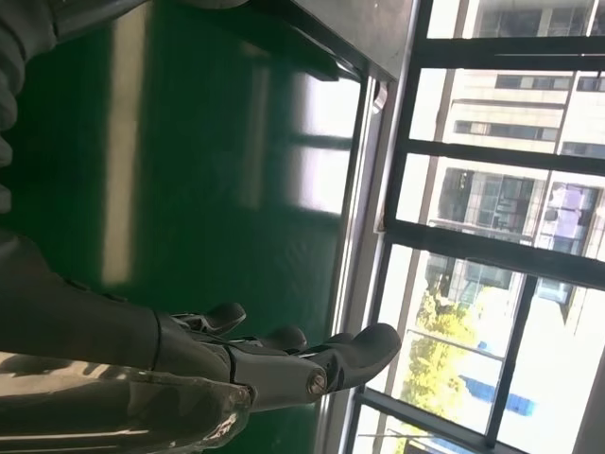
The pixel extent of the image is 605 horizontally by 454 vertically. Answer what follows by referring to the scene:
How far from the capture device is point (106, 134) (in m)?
0.319

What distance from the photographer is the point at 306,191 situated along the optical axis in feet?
1.967

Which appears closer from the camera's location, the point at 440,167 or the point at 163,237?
the point at 163,237

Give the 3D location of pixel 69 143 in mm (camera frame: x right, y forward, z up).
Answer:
(-173, 296, 62)

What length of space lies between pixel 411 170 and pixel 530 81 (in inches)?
33.42

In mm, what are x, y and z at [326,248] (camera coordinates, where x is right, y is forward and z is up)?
(40, 691, -36)

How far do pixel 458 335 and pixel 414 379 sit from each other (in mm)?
436

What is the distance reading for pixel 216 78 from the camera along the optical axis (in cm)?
40.5

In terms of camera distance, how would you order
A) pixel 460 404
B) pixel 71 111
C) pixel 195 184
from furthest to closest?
1. pixel 460 404
2. pixel 195 184
3. pixel 71 111

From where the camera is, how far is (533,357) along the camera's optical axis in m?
2.393

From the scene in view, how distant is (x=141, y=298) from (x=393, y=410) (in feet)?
8.894

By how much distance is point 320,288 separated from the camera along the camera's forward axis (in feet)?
2.297

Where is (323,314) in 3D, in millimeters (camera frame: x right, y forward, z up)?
(37, 728, -157)

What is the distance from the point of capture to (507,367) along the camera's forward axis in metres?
2.454

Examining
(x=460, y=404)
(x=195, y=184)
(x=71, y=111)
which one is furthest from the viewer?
(x=460, y=404)

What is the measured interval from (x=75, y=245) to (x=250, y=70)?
258mm

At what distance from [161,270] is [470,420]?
274.0cm

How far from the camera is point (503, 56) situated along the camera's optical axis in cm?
242.9

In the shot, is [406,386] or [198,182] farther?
[406,386]

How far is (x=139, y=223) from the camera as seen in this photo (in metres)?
0.361

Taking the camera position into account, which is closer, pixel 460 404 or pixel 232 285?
pixel 232 285

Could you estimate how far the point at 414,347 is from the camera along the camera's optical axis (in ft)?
9.059

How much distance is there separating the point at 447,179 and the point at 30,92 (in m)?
2.668
